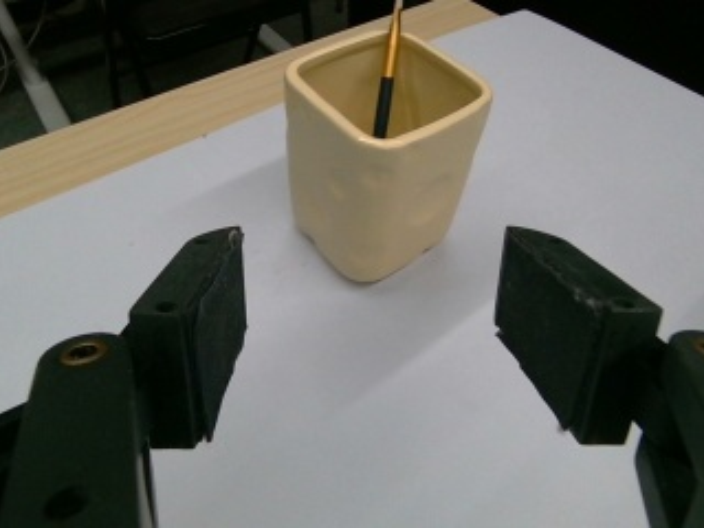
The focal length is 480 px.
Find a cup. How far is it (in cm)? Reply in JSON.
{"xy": [377, 188], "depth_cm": 21.9}
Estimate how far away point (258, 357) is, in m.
0.26
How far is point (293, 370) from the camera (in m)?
0.25
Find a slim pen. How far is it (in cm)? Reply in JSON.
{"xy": [386, 84], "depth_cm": 25.5}
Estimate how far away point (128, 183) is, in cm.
33.4
